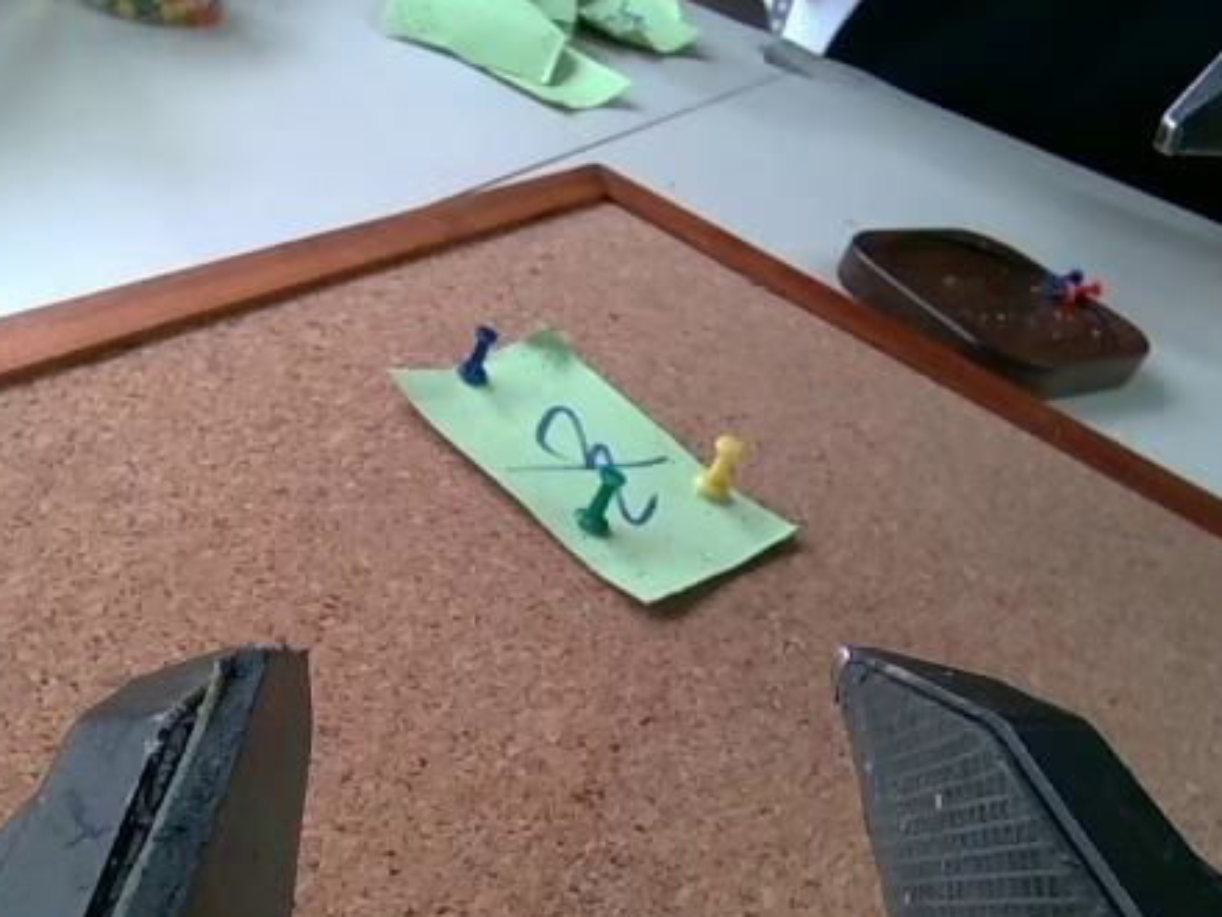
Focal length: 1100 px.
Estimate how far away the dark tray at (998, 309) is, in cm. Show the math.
True span ≈ 10.4 cm
Opposite edges: (848, 247), (1141, 368)
Span in pixels = √((1141 - 848)² + (368 - 247)²) = 317 px
Depth = focal length · true span / span in pixels = 1100 · 10.4 / 317 = 36.1 cm
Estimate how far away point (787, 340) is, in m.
0.312
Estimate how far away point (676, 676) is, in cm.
19.8
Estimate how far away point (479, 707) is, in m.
0.181
